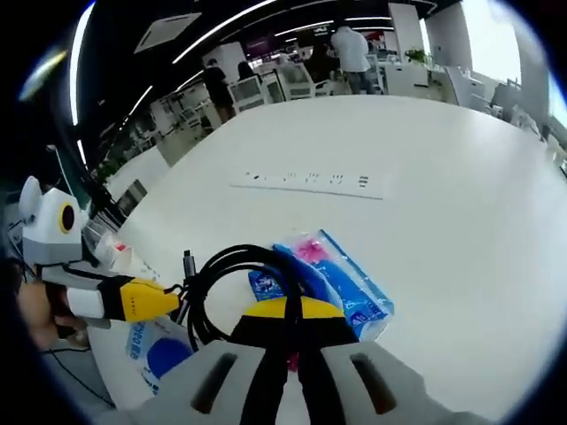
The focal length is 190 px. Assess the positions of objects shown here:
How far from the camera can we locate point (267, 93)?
7.549 ft

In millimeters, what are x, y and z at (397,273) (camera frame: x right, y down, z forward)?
(109, 59, 166)

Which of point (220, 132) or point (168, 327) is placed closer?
point (168, 327)

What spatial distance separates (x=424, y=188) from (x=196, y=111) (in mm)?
4788

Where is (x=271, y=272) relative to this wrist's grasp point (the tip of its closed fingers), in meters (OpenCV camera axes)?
(-0.027, -0.011, 0.016)

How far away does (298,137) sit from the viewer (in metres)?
0.434

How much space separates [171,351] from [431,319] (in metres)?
0.292

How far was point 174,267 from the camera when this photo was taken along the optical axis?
0.845 ft

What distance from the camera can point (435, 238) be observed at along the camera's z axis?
0.565 feet

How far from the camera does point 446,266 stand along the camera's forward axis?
0.146m

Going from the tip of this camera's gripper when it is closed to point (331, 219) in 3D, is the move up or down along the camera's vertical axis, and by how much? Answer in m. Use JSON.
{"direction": "up", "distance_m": 0.051}

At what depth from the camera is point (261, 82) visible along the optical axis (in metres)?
2.104

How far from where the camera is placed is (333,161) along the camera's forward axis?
32.4 centimetres

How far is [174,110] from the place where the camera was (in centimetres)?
384.6

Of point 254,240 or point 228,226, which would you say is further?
point 228,226

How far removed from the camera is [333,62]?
1859 mm

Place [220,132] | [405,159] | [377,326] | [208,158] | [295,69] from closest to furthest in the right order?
[377,326] < [405,159] < [208,158] < [220,132] < [295,69]

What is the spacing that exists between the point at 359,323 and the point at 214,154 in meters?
0.577

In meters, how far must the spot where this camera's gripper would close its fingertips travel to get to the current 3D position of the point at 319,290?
0.036

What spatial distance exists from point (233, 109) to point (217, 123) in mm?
974

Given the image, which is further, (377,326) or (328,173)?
(328,173)

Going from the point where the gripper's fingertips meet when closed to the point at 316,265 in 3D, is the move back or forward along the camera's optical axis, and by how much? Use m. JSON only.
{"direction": "forward", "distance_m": 0.072}

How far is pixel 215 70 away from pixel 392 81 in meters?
2.775

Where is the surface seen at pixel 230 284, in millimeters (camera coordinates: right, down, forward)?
(-76, 85, 213)

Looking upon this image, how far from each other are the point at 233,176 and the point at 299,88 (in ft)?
7.375

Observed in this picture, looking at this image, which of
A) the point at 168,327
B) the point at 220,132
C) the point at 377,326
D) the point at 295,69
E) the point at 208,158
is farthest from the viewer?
the point at 295,69

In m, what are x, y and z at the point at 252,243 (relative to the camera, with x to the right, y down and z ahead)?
(-0.052, 0.038, 0.247)
